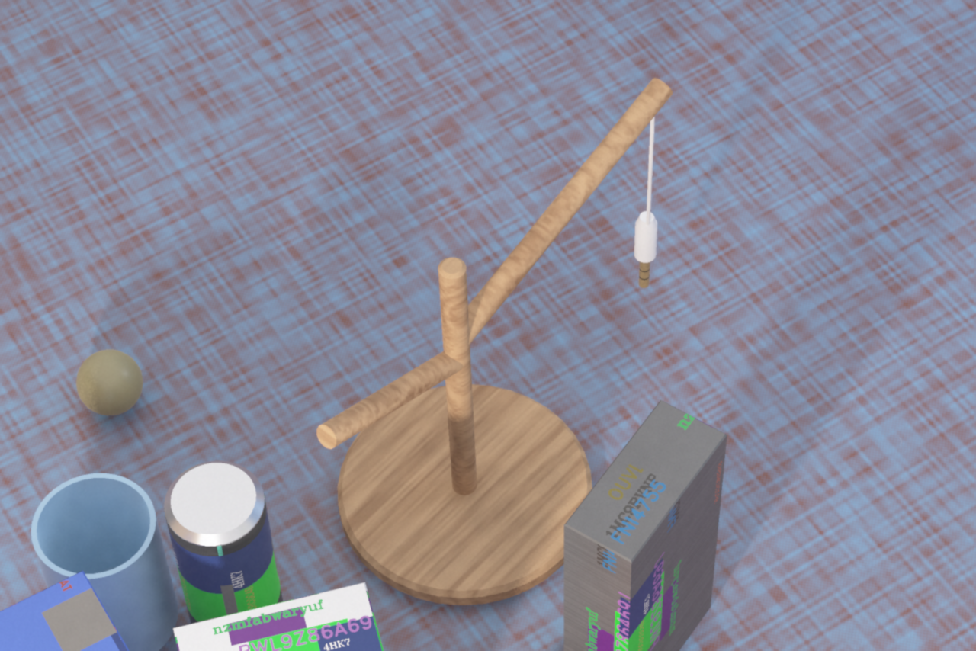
The z-distance from the camera to the ball at (x=109, y=382) is 4.8 ft.
Measured from the camera, the closer of the plug at (x=645, y=246) and the box at (x=646, y=540) is the box.
Of the spot at pixel (x=606, y=643) and the spot at pixel (x=117, y=327), the one in front from the camera's view is the spot at pixel (x=606, y=643).
